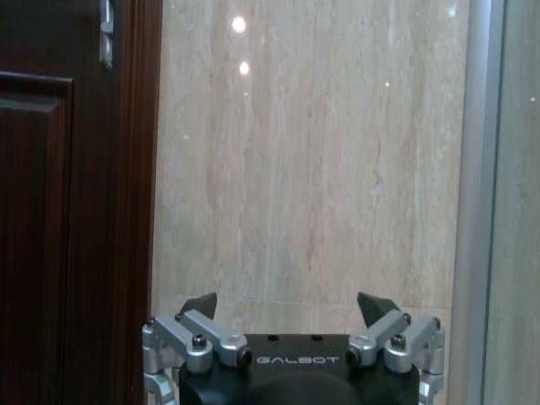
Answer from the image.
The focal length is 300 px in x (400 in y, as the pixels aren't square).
What's the distance from my viewpoint to the spot at [207, 5] in millimeters? No need to be exact. Just the number.
=> 455
Estimate how far from the lens the spot at [11, 27] is. Answer in millimeters. No need to be exact. Just the number.
=> 532
dist the spot at [332, 24] to the spot at [410, 334] in millimeters? No need to be exact. Just the number.
=> 422
Find the depth of the spot at [410, 334]. Answer in millimeters. No need to be exact. Just the number.
=> 137
From the camera, how far is the spot at [332, 24] in millimeters? No need to be exact. Just the number.
=> 468
Using depth, how far is the spot at [514, 316] from the spot at [207, 5] in millimeters? No need to be exact. Just the number.
=> 626
